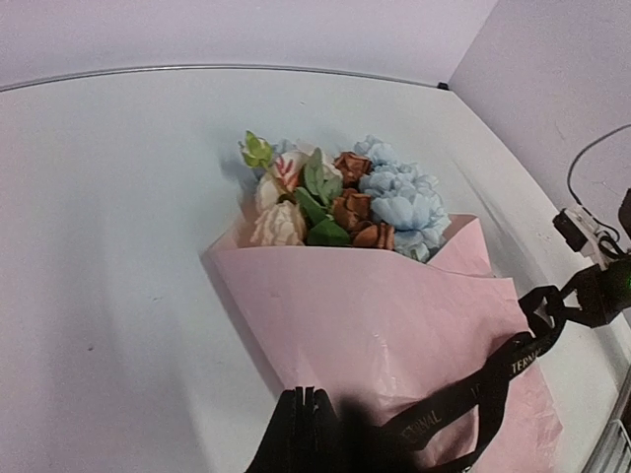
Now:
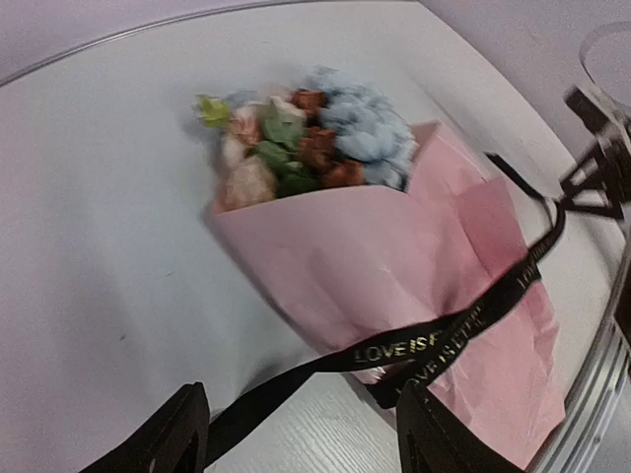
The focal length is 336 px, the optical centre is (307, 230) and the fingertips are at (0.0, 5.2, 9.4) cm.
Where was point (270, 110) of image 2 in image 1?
[313, 161]
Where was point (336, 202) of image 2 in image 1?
[356, 262]
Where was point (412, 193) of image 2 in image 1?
[437, 267]
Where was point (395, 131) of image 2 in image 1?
[433, 208]
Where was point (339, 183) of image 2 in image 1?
[366, 244]
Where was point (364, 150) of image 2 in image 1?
[400, 216]
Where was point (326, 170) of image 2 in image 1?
[358, 229]
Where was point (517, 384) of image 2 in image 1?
out of view
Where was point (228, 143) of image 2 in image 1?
[264, 184]
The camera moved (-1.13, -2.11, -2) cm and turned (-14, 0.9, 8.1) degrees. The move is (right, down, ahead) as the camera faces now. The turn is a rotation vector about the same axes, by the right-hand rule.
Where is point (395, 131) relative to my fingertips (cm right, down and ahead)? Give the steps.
In image 1: (433, 208)
Lens distortion: too large to triangulate
Depth ≈ 26.4 cm
Right of the camera ≈ 7.4 cm
Down from the camera ≈ -8.2 cm
Offset = (right, down, depth) - fingertips = (7.4, -8.2, 26.4) - (0.0, 5.2, 9.4) = (7.4, -13.4, 17.0) cm
Would closing now pinch that exact spot? no
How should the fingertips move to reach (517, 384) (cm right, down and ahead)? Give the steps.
In image 1: out of view, so can't triangulate
Depth ≈ 24.5 cm
Right of the camera ≈ 19.3 cm
Down from the camera ≈ 14.2 cm
Offset = (right, down, depth) - fingertips = (19.3, 14.2, 24.5) - (0.0, 5.2, 9.4) = (19.3, 9.0, 15.1) cm
Would closing now pinch that exact spot? no
